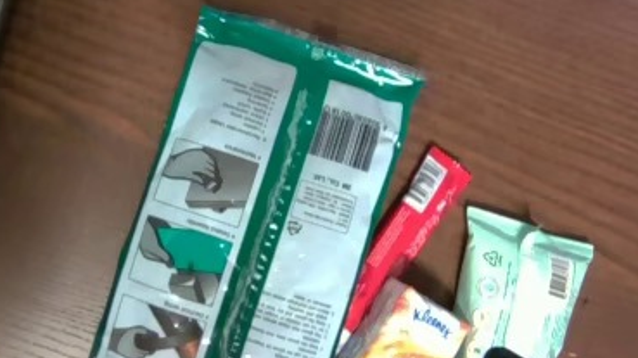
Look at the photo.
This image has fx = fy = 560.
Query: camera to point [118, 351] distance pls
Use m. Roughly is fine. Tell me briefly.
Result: Point [118, 351] sits about 0.31 m away.
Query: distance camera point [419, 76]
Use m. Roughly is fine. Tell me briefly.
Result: The depth is 0.35 m.
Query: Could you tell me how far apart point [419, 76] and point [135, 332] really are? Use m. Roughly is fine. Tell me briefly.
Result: Approximately 0.22 m.
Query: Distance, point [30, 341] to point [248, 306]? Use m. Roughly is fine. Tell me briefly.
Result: approx 0.13 m
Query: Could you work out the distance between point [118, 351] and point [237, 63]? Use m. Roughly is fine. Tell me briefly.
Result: About 0.18 m apart.
